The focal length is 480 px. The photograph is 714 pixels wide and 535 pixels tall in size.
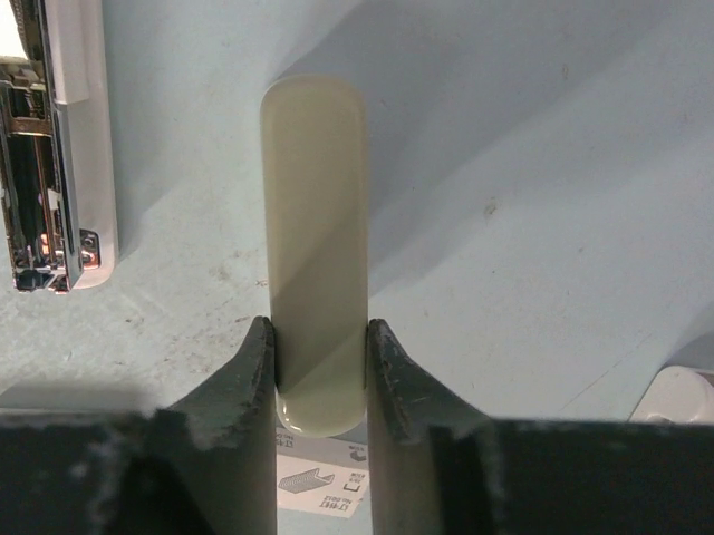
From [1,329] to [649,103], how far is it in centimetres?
25.1

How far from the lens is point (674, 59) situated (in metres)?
0.176

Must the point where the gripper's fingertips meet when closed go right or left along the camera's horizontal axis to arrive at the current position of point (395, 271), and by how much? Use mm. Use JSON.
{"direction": "right", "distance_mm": 25}

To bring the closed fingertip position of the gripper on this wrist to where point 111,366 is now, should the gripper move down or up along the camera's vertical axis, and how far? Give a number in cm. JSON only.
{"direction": "down", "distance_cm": 2.0}

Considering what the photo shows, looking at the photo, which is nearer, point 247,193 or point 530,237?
point 247,193

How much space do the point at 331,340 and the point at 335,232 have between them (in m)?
0.031

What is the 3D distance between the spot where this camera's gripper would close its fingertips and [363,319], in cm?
1.8

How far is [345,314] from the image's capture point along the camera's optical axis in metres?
0.134

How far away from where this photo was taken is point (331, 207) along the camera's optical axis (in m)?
0.124

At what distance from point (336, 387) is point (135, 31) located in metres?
0.121

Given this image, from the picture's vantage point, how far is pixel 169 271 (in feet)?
0.558

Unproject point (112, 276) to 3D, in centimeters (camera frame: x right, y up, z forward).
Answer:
(-8.8, -0.3, 16.7)

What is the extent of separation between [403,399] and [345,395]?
62 millimetres

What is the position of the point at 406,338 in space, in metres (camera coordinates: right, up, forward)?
(0.020, -0.030, 0.203)

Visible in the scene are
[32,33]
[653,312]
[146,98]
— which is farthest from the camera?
[653,312]

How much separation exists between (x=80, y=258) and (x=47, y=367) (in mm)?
63

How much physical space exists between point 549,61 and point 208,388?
6.03 inches

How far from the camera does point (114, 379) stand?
7.24 inches

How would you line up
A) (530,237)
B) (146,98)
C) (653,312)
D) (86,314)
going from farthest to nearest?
(653,312) > (530,237) > (86,314) > (146,98)

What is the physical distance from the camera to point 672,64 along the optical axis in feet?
0.579

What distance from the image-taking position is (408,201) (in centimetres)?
17.8

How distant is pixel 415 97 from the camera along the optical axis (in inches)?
6.40

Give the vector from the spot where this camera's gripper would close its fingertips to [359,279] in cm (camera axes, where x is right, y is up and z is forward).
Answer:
(1.1, 1.5, -1.8)

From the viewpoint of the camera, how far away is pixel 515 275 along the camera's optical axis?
201mm

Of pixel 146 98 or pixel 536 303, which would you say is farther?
pixel 536 303

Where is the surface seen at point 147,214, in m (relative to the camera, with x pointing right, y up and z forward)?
(-0.072, 0.018, 0.160)

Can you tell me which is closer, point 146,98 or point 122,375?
point 146,98
